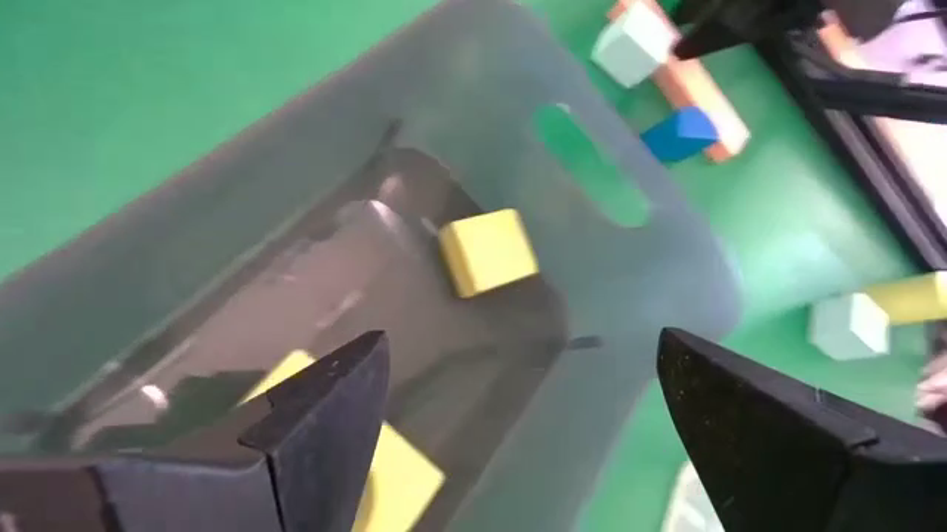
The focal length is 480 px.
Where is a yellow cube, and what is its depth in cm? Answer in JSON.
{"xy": [487, 250], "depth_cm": 19.8}
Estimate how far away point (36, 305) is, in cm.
14.2
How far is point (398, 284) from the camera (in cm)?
19.7
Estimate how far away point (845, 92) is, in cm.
36.2
